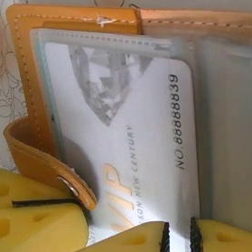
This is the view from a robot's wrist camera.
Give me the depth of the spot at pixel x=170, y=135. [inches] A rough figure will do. 3 inches.
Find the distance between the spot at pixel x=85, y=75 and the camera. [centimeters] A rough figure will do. 10 centimeters.
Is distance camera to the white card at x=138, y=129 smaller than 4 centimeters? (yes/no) No.
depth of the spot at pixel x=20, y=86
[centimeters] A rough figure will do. 15 centimeters.
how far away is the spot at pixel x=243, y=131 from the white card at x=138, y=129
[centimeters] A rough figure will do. 3 centimeters.
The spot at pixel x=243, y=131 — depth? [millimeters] 74 millimeters.
